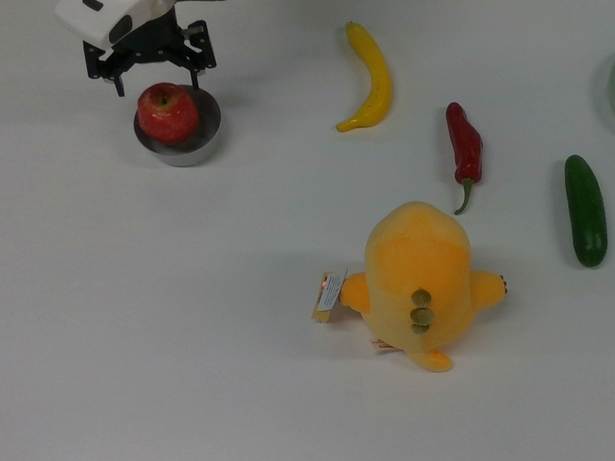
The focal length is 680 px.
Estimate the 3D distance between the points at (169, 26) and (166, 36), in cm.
1.3
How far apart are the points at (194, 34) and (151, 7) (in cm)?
10.5
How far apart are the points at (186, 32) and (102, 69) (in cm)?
11.5
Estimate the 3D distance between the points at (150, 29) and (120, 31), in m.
0.054
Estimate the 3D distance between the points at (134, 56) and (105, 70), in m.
0.054
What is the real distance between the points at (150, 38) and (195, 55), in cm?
10.5
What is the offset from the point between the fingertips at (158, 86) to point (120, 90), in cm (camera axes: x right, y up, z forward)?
-3.9, -1.1, -2.8
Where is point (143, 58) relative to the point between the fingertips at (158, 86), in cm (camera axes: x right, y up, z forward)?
0.6, 1.9, -7.0
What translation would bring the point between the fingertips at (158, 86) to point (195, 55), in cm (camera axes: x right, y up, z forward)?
5.7, 3.3, -3.0
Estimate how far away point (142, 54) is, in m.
0.796
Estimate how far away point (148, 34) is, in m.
0.746
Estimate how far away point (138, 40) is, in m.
0.752
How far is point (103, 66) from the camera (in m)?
0.825
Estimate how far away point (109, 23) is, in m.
0.676
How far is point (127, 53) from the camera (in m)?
0.800
